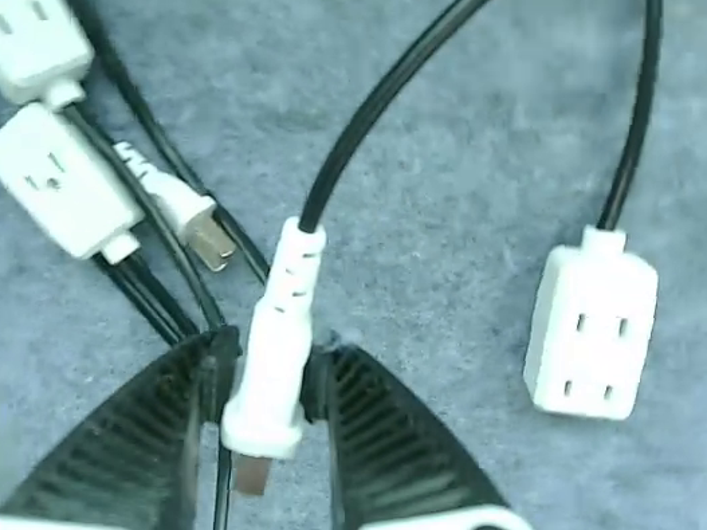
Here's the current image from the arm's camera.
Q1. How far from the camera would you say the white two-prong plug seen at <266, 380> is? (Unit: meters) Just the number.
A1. 0.116

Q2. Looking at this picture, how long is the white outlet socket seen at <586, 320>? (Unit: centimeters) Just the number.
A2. 5.7

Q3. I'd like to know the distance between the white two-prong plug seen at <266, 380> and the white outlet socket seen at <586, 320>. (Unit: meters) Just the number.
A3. 0.110

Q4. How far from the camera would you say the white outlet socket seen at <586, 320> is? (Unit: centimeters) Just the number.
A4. 17.8

